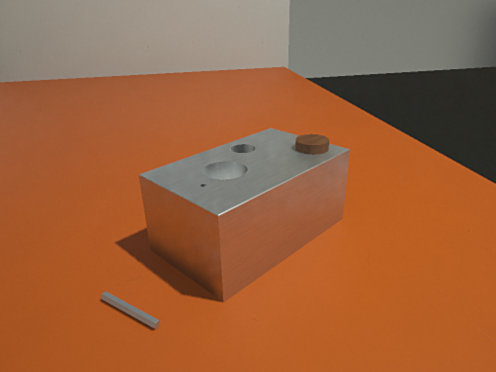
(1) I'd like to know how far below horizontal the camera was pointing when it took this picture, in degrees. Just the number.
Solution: 26
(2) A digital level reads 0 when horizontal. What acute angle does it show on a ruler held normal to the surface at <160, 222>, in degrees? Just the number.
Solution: 0
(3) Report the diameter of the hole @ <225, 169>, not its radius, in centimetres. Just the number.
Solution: 3.9
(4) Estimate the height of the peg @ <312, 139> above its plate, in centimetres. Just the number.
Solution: 0.9
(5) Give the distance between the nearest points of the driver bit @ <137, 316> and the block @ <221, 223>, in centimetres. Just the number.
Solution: 4.6
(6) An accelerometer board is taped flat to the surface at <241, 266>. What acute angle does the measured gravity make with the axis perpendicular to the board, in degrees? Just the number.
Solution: 90
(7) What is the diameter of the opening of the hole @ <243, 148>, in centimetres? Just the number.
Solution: 2.4
